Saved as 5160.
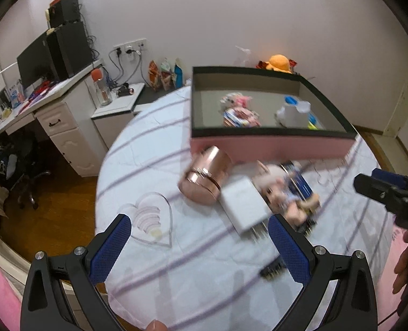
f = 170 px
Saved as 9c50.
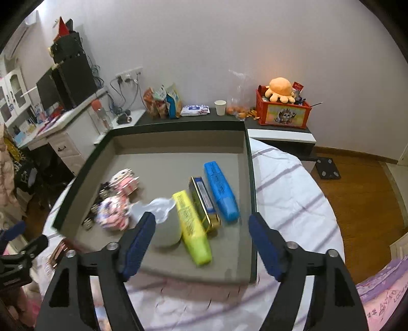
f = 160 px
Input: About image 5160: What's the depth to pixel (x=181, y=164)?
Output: Around 22.2 cm.
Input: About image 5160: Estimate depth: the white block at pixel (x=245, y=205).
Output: I'd estimate 16.2 cm.
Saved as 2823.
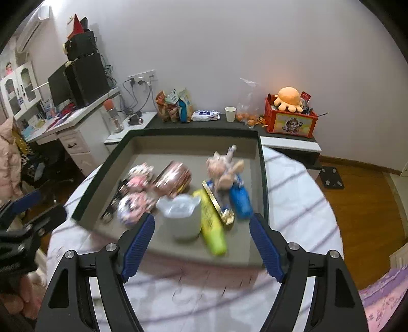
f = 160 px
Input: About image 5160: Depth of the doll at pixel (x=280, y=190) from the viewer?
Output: It's roughly 15.9 cm from the lens.
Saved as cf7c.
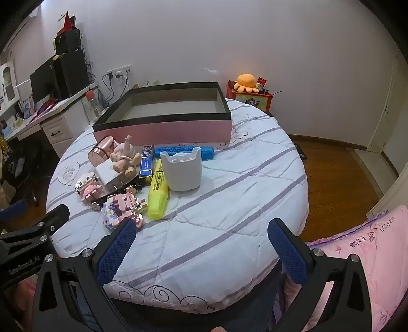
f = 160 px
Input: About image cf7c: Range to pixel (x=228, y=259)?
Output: That's 15.3 cm.
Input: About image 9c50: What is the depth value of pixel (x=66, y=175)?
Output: Pixel (x=66, y=175) sits about 136.9 cm away.
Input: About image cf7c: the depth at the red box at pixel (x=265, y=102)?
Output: Maybe 102.8 cm.
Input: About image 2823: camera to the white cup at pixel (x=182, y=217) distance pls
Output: I'd estimate 18.1 cm.
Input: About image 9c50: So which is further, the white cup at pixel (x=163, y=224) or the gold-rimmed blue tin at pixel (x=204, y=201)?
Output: Probably the gold-rimmed blue tin.
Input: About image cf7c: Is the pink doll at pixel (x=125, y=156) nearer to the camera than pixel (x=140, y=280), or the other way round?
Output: Pixel (x=140, y=280) sits closer.
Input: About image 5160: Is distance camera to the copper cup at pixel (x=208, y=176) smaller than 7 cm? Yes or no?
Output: No
